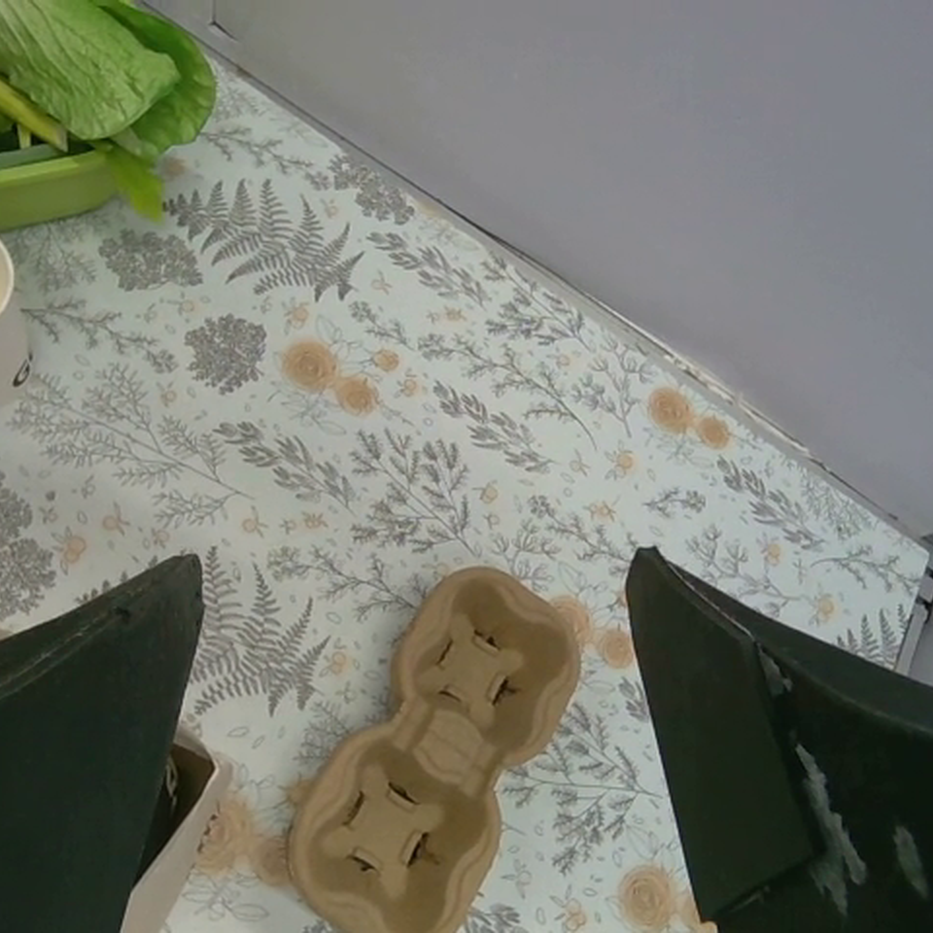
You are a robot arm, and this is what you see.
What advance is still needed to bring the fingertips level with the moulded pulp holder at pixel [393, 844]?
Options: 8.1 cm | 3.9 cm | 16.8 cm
3.9 cm
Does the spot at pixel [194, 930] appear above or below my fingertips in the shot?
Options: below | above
below
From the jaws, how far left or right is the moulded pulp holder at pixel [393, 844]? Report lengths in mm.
16 mm to the left.
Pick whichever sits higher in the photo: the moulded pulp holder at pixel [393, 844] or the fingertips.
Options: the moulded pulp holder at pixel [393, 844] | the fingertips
the fingertips
